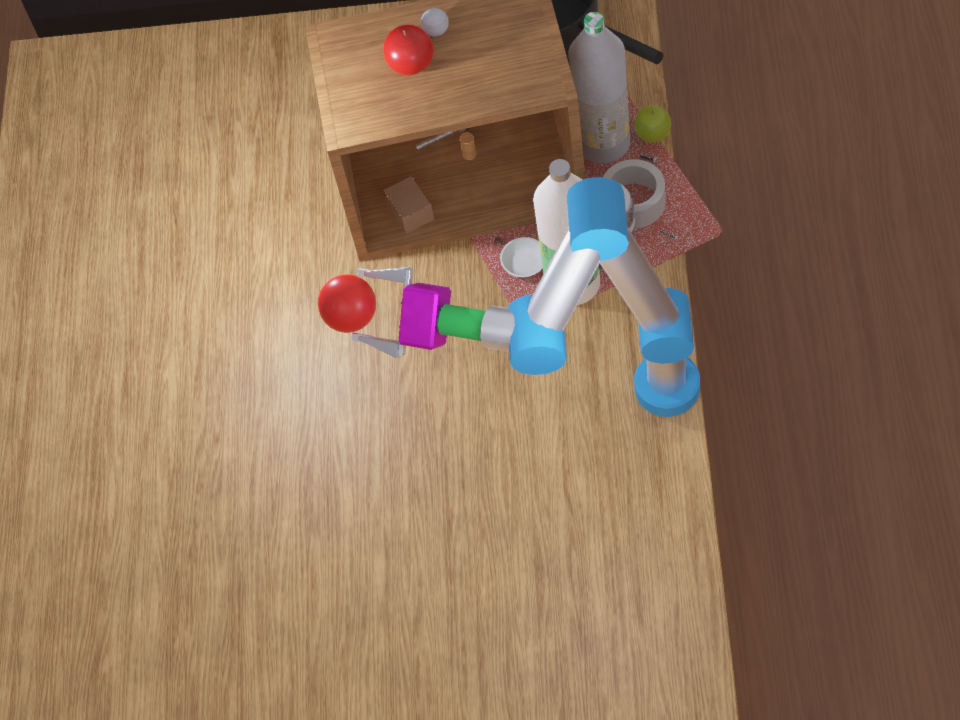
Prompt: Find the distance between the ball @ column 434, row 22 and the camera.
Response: 9.4 feet

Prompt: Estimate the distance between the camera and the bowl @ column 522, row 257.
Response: 9.9 feet

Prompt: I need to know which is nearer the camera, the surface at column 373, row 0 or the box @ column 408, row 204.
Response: The box @ column 408, row 204

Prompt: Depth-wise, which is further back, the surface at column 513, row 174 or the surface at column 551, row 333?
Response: The surface at column 513, row 174

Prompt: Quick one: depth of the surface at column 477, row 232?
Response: 10.0 feet

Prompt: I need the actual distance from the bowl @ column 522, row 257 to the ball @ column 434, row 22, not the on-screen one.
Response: 1.3 feet

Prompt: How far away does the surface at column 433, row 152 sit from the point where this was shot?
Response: 10.3 feet

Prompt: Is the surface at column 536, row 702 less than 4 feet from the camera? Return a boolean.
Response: False

